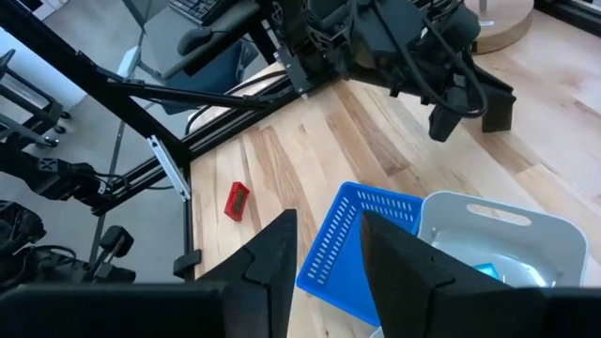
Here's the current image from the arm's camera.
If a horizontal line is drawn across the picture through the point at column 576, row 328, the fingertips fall above it.
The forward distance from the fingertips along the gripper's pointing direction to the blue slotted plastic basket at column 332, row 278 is 24.0 cm.
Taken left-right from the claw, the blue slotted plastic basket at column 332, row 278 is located 3.2 cm to the right.
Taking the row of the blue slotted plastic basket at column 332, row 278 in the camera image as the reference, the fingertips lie above it.
